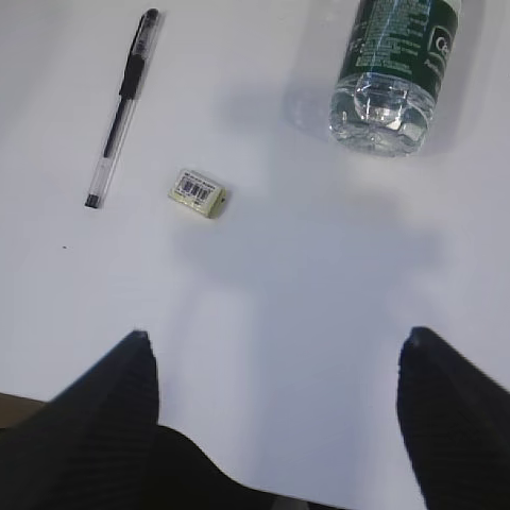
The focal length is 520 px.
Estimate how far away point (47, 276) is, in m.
0.366
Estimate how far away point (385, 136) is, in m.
0.296
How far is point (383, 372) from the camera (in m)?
0.315
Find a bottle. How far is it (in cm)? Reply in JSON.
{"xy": [398, 52], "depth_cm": 28.8}
